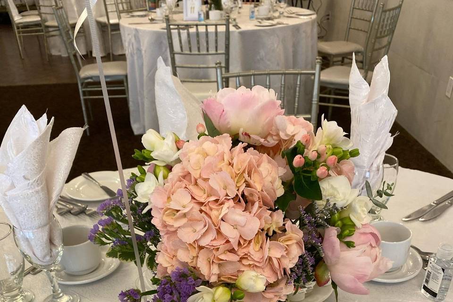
**Is it the drinking glass at (389, 180) or the silver chair seat cushion at (339, 76) that's closer to the camera?**
That's the drinking glass.

**The folded white napkin at (371, 121) — depth? No need to be exact.**
That's 1081 mm.

**Could you check if the silver knife at (101, 186) is closer to the camera than 700 mm? (Y/N)**
N

**camera to the surface at (301, 171) distance pls
No need to be exact.**
About 855 mm.

**is the surface at (230, 188) more distant from the lens than the white coffee cup at (79, 251)
(Y/N)**
N

**Measure how far the white coffee cup at (79, 251) and the silver chair seat cushion at (339, 76) are from each other. No need to be exact.**
approx 2084 mm

**Range to the surface at (88, 157)? No need to be exact.**
2986 mm or so.

**what depth is the surface at (397, 64) at
No need to be exact.**
Depth: 3406 mm.

